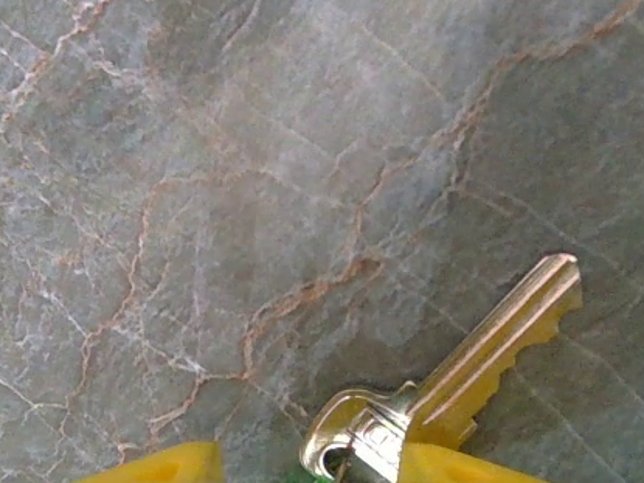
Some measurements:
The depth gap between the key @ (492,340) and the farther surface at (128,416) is 0.026 m.
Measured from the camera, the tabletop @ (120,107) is 0.094 m away.
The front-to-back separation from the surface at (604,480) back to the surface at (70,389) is 0.028 m.
